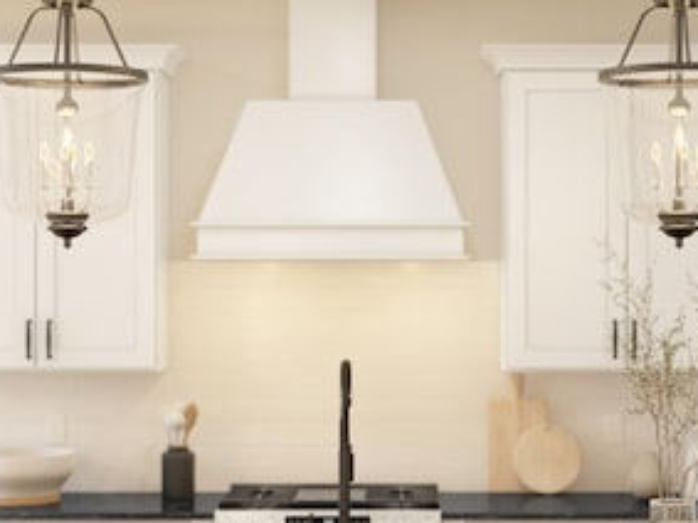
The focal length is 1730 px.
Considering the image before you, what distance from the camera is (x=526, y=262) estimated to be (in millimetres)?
6200

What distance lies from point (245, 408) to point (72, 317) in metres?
0.76

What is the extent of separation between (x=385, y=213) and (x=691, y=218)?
8.45 feet

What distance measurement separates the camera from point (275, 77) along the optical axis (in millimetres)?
6546

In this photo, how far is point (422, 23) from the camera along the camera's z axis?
6.54 meters

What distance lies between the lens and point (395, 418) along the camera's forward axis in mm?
6540

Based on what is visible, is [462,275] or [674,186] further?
[462,275]

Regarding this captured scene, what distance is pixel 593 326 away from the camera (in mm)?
6173

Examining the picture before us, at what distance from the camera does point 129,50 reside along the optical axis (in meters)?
6.28

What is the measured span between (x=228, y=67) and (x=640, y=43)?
1540 millimetres

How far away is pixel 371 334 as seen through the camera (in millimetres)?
6559

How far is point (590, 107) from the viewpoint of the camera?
20.2 feet

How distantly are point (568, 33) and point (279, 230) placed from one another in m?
1.37

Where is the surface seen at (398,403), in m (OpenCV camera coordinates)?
(0.19, 0.54, 6.54)

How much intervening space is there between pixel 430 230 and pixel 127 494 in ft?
5.03

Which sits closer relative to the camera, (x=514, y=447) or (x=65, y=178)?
(x=65, y=178)

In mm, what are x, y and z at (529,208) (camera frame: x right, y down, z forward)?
(645, -190, 6195)

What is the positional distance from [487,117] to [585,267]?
74 cm

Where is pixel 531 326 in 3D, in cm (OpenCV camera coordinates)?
(65, 23, 620)

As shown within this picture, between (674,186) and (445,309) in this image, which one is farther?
(445,309)

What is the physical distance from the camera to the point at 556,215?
6.18 m
